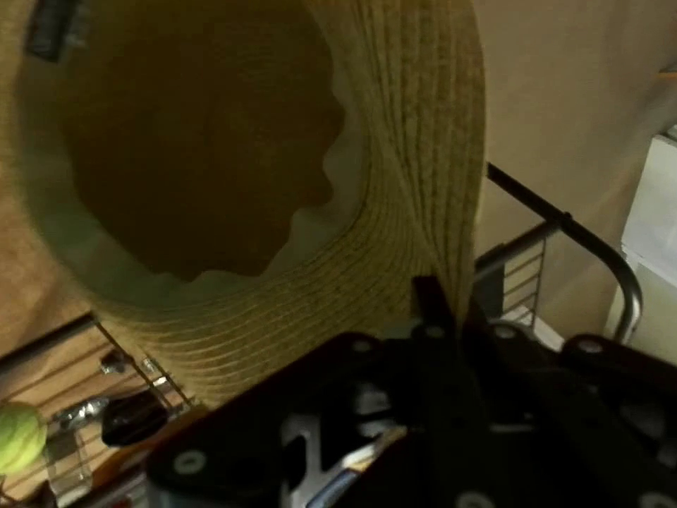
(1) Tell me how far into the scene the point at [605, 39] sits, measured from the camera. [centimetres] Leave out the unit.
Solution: 194.5
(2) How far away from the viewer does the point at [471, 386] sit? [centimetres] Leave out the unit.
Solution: 9.9
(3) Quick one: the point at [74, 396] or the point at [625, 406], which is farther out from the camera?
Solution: point at [74, 396]
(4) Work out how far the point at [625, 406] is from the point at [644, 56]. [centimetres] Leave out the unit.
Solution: 249.9
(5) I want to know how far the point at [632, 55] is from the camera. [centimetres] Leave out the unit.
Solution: 209.2
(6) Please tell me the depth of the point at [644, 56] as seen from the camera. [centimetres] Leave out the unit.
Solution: 213.2
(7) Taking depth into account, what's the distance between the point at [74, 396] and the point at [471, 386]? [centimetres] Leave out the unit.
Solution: 74.9
